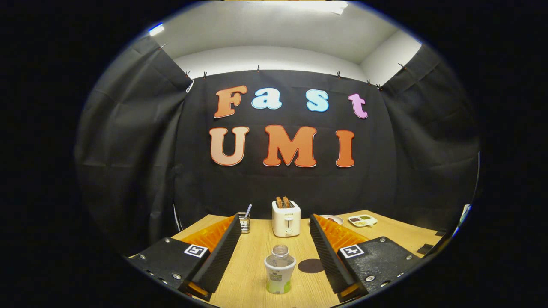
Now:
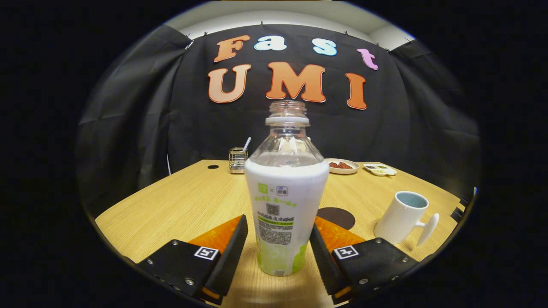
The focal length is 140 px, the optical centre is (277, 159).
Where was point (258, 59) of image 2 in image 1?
[255, 119]
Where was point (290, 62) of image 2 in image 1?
[284, 124]
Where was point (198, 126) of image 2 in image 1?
[202, 183]
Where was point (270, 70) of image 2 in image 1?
[266, 135]
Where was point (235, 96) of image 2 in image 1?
[236, 161]
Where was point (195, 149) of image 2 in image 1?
[199, 201]
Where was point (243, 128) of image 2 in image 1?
[244, 189]
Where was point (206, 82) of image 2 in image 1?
[207, 140]
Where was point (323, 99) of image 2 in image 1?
[314, 163]
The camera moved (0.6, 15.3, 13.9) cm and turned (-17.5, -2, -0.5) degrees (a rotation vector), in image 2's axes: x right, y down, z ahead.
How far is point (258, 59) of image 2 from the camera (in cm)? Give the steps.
Same point in image 1: (255, 119)
Lens distortion: too large to triangulate
Estimated depth ≈ 64.3 cm
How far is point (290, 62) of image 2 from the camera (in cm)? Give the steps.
Same point in image 1: (284, 124)
Lens distortion: too large to triangulate
Estimated depth ≈ 64.7 cm
